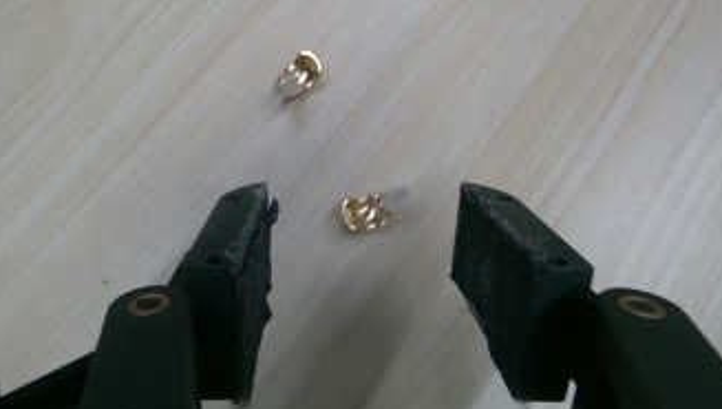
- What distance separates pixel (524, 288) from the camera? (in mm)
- 77mm.
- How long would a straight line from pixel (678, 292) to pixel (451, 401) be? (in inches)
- 2.6in.
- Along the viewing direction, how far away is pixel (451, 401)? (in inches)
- 4.8in.
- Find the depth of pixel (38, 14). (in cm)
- 15.1cm.
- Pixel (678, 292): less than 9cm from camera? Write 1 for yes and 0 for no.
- 0
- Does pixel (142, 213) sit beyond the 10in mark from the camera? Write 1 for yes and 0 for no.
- 0
